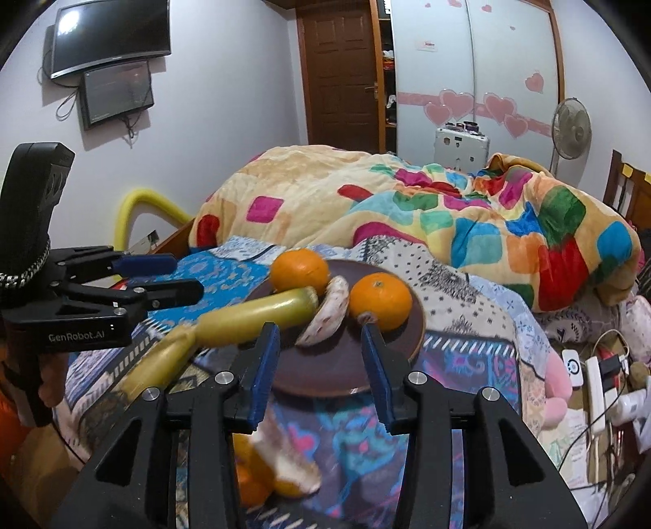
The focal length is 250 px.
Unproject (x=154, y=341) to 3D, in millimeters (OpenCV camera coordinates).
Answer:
(-203, 88, 255)

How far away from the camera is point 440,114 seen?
1463mm

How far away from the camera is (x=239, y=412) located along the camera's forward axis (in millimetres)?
62

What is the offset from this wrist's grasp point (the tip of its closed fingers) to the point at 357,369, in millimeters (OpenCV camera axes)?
(33, 51, 79)

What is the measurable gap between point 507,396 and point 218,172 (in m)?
1.852

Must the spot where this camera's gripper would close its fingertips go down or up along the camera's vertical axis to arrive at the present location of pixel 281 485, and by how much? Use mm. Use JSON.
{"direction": "down", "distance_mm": 96}

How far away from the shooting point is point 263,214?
59.9 centimetres

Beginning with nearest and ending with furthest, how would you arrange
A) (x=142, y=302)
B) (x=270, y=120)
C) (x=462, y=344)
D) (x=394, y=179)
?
(x=142, y=302)
(x=462, y=344)
(x=394, y=179)
(x=270, y=120)

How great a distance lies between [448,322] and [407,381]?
20.5 centimetres

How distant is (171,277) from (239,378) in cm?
36.3

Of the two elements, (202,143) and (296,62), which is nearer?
(202,143)

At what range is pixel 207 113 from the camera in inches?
51.95

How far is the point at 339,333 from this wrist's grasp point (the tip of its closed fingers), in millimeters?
124

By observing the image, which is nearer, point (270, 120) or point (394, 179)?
point (394, 179)

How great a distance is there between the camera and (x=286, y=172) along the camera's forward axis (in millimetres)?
713

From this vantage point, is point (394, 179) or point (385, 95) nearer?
point (394, 179)

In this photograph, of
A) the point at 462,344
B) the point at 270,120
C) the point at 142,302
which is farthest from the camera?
the point at 270,120

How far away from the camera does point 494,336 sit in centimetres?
21.6

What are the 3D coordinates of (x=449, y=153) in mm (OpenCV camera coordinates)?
(845, -747, 1331)

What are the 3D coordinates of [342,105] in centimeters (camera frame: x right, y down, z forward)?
(25.7, -171.2, 220.4)

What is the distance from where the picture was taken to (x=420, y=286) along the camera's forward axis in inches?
12.69

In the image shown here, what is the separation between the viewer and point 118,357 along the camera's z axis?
0.229 meters

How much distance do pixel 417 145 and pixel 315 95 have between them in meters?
1.325

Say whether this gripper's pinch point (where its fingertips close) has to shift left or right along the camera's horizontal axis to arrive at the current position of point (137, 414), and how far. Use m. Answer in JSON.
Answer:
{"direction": "left", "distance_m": 0.054}

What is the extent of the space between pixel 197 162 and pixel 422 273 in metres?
1.543

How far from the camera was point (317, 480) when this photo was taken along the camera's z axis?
12.6 cm

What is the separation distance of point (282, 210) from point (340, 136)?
2272 mm
